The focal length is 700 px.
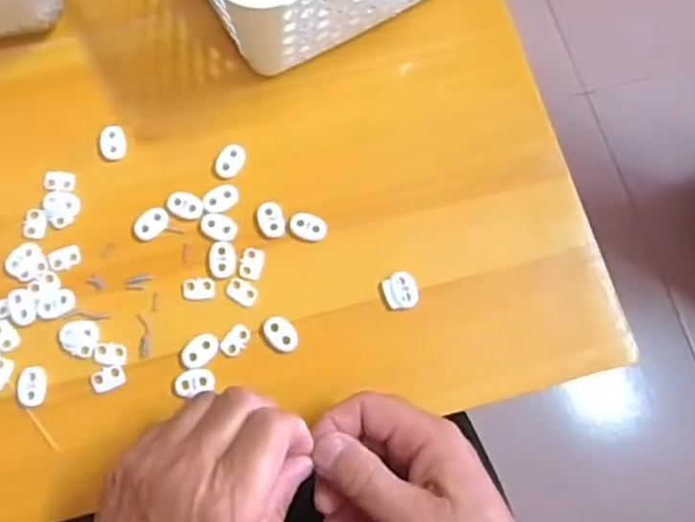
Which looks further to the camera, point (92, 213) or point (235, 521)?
point (92, 213)

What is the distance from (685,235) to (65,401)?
817 mm

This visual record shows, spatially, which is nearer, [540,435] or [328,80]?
[328,80]

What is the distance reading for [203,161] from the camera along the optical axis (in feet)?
1.430

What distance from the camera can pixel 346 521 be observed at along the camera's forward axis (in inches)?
14.13

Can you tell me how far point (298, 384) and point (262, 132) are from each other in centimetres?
16.0

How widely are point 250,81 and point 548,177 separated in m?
0.201

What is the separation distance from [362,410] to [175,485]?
0.355ft

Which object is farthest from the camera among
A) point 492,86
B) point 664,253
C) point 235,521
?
point 664,253

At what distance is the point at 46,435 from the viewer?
1.289ft

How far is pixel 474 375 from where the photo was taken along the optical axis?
437mm

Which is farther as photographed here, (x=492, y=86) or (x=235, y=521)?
(x=492, y=86)

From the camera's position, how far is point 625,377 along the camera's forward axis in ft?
3.414

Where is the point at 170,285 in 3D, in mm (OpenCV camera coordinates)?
(-108, 14, 418)

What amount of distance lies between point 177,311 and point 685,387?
2.597ft

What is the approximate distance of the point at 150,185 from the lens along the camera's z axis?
43.0cm

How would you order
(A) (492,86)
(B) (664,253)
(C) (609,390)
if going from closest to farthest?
(A) (492,86), (B) (664,253), (C) (609,390)

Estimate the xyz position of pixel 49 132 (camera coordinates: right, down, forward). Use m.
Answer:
(-0.192, -0.083, 0.433)

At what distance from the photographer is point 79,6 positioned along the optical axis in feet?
1.497

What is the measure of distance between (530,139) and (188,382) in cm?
25.7

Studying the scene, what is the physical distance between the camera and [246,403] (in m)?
0.330

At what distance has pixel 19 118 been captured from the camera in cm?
43.3

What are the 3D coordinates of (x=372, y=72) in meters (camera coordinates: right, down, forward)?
(0.016, -0.124, 0.453)
